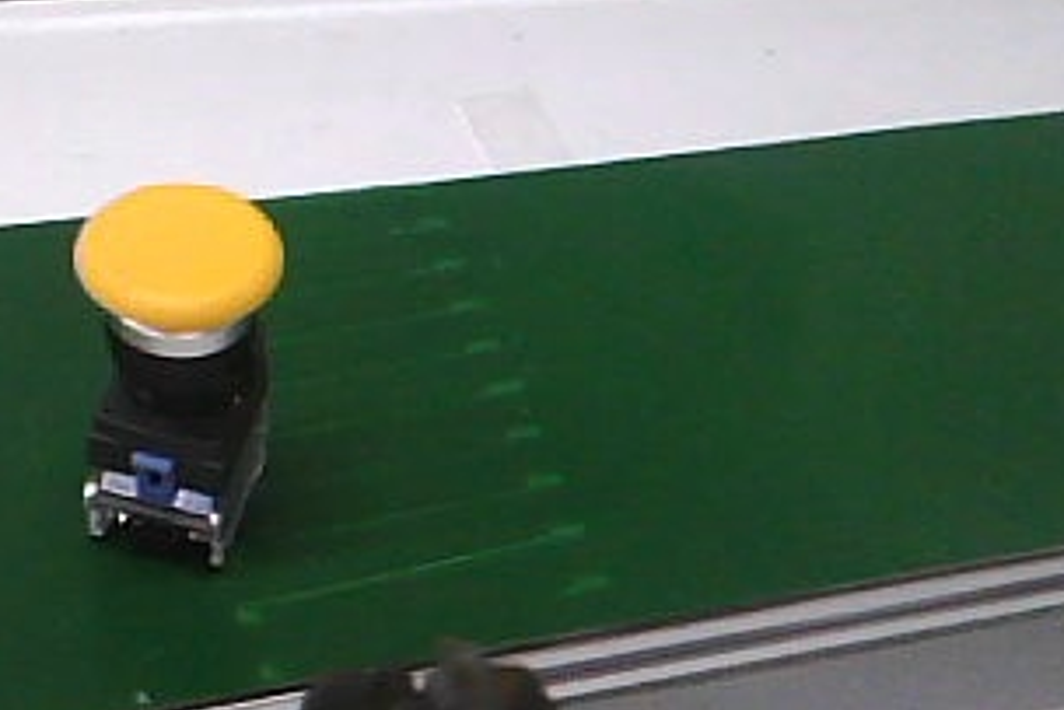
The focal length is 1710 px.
Q: In the real world, how wide is the yellow button at <180, 257>? Reply in plain English.
A: Looks like 0.038 metres.
Q: Estimate depth: the yellow button at <180, 257>. Reply in plain English.
A: Around 0.316 metres.
